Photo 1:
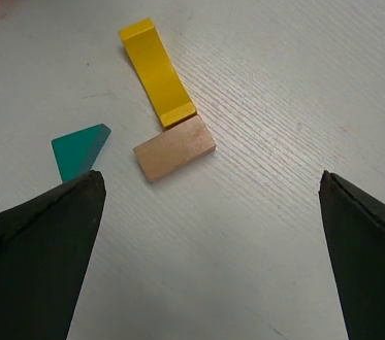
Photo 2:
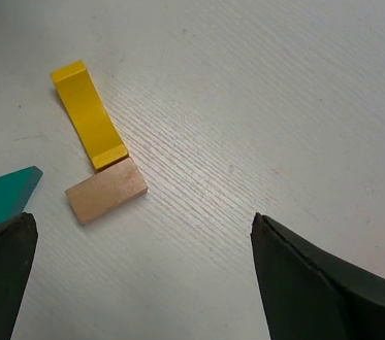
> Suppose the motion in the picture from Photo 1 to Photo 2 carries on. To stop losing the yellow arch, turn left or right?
left
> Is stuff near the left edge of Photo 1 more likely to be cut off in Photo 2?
yes
